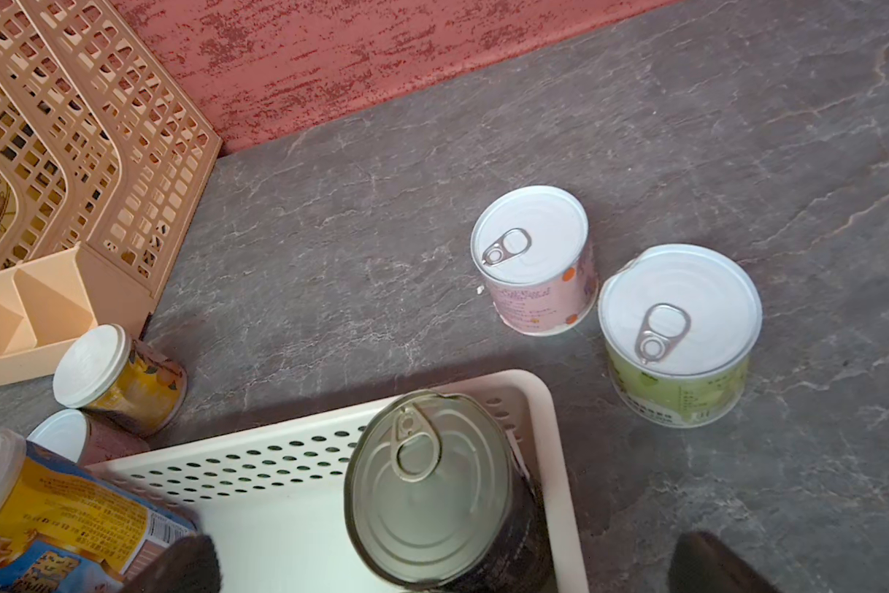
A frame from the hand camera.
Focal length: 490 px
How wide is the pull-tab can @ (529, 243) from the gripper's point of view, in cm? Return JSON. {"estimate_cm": 7.0}
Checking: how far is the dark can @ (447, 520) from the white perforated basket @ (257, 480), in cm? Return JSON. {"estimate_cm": 18.2}
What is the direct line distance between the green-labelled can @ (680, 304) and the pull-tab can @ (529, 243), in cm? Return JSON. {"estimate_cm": 9.6}
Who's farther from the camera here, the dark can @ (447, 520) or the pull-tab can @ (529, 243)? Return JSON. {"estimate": "pull-tab can"}
